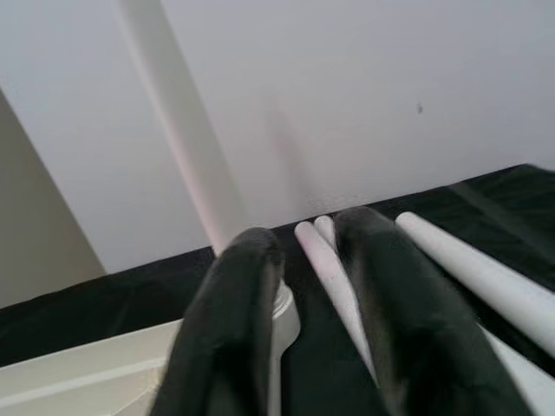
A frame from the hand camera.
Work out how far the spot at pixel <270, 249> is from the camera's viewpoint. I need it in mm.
about 80 mm

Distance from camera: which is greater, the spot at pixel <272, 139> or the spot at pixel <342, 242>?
the spot at pixel <272, 139>

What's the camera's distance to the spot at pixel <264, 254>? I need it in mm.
about 76 mm

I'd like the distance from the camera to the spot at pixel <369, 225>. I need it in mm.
about 83 mm

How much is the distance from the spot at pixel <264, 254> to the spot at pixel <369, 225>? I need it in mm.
about 26 mm

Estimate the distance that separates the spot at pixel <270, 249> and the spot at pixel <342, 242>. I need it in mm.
about 20 mm

